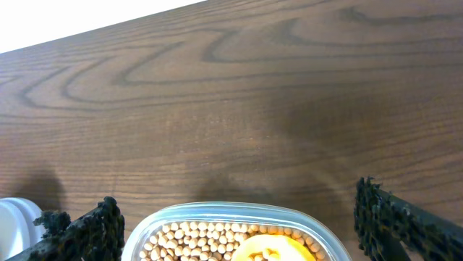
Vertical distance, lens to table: 23.9 centimeters.
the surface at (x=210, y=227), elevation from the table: 5.1 centimeters.
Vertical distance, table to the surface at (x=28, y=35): 2.0 centimeters.
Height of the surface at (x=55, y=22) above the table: 2.9 centimeters.
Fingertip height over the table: 14.2 centimeters.
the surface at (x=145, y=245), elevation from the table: 6.4 centimeters.
